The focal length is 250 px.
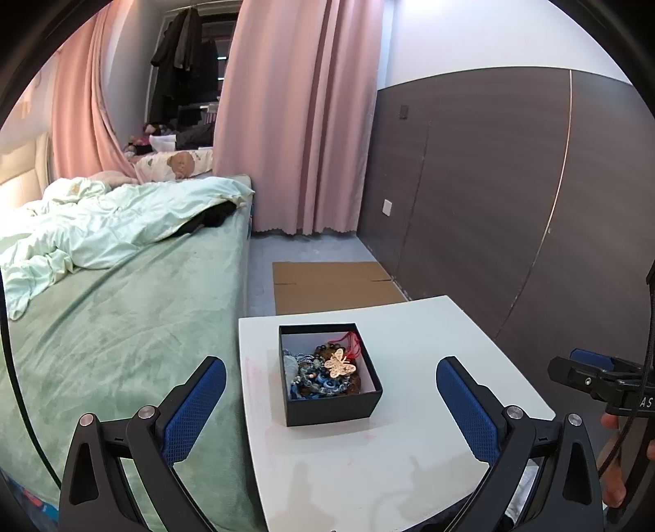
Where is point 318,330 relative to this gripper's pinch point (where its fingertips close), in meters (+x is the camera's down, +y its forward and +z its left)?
(0.026, 0.200, 0.014)

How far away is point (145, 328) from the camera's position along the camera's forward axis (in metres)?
0.333

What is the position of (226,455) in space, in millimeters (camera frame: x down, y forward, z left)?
(185, 210, 111)

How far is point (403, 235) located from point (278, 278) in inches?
28.24

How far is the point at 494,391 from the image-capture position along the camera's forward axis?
309 mm

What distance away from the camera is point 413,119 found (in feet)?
3.589

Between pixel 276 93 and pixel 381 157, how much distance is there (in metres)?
0.806

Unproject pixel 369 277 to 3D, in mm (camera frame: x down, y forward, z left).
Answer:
(-43, 1447, -230)

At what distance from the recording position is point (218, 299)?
1.427 ft

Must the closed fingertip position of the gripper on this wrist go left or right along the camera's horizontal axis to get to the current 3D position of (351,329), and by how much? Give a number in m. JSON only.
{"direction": "right", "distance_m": 0.030}

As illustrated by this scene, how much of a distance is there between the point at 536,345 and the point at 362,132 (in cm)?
157.4

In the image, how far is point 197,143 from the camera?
1423 millimetres

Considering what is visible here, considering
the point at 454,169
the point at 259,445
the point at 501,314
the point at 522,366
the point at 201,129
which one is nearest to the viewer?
the point at 259,445

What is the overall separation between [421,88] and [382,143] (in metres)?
0.509

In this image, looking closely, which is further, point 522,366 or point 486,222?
point 486,222

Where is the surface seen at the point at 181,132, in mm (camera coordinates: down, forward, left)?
(-1117, 1370, 1086)

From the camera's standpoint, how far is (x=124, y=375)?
249 mm

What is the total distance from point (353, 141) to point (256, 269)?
3.416ft

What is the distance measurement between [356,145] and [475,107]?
93.3cm

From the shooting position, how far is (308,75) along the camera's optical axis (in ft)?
3.808

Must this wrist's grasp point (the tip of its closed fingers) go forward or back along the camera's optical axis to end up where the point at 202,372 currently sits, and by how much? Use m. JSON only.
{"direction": "back", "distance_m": 0.042}

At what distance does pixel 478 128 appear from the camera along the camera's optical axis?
0.701m

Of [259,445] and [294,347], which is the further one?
[294,347]

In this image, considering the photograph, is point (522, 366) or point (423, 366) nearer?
point (423, 366)

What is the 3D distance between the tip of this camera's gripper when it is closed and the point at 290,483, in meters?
0.182

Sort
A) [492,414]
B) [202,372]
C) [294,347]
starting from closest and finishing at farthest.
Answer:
[492,414] < [202,372] < [294,347]

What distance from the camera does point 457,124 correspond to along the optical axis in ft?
2.622
